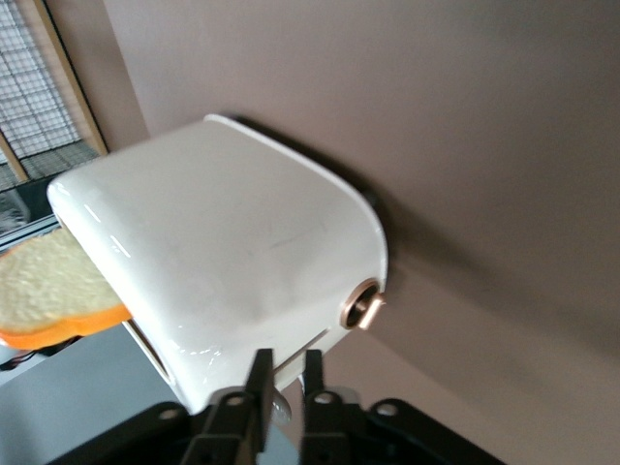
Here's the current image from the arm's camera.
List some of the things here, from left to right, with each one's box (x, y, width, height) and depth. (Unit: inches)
1. bread slice: [0, 228, 131, 122]; 8.5 in
2. white toaster: [48, 115, 340, 299]; 8.0 in

